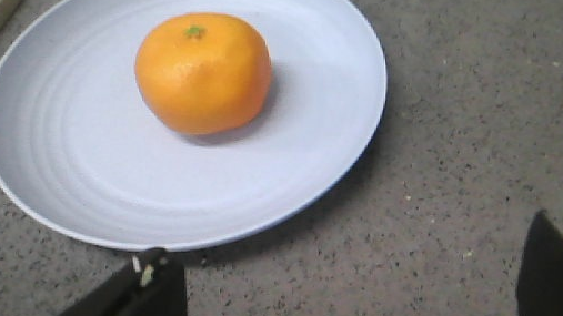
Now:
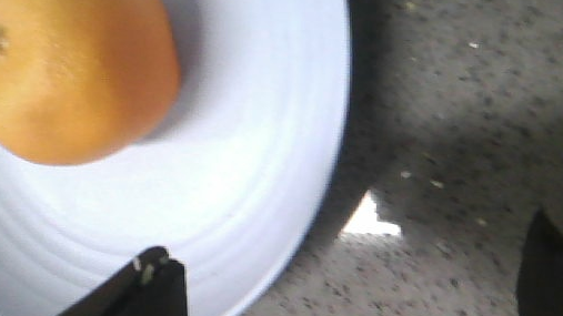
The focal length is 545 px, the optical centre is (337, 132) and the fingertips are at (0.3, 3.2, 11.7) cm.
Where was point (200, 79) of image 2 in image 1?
[268, 118]
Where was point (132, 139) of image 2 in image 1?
[227, 121]
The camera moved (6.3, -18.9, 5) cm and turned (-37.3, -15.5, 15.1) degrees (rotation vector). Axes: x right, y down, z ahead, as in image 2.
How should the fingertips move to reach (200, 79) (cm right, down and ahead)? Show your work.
Match in image 1: (268, 118)
Lens distortion: small
Without the rotation = (268, 118) rotated by (37.3, 15.5, -15.1) degrees = (363, -299)
Parallax in y = -299 - 79 = -378 px
Pixels from centre = -299 - 132 = -431 px
Depth = (focal length * move down - pixels from centre * move ahead) / parallax = (545 * (-18.9) - (-431) * 5) / (-378) = (-10300.5 - (-2155)) / (-378) = -8145.5 / (-378) = 21.5 cm
Right of the camera = (x - centre x) * depth / focal length = (200 - 337) * 21.5 / 545 = -5.4 cm
Down from the camera = (y - centre y) * depth / focal length = (79 - 132) * 21.5 / 545 = -2.1 cm
From the fingertips = (right, down, depth) - fingertips = (-5.4, -2.1, 21.5) - (0.3, 3.2, 11.7) = (-5.7, -5.3, 9.8) cm
Is that point where the fingertips would close? no
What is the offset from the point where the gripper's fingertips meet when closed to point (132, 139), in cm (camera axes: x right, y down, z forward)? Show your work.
Match in image 1: (227, 121)
Lens distortion: small
Without the rotation = (227, 121) rotated by (37.3, 15.5, -15.1) degrees = (317, -274)
Parallax in y = -274 - 139 = -413 px
Pixels from centre = -274 - 132 = -406 px
Depth = (focal length * move down - pixels from centre * move ahead) / parallax = (545 * (-18.9) - (-406) * 5) / (-413) = (-10300.5 - (-2030)) / (-413) = -8270.5 / (-413) = 20.0 cm
Right of the camera = (x - centre x) * depth / focal length = (132 - 337) * 20.0 / 545 = -7.5 cm
Down from the camera = (y - centre y) * depth / focal length = (139 - 132) * 20.0 / 545 = 0.3 cm
From the fingertips = (right, down, depth) - fingertips = (-7.5, 0.3, 20.0) - (0.3, 3.2, 11.7) = (-7.8, -2.9, 8.3) cm
Is that point where the fingertips would close? no
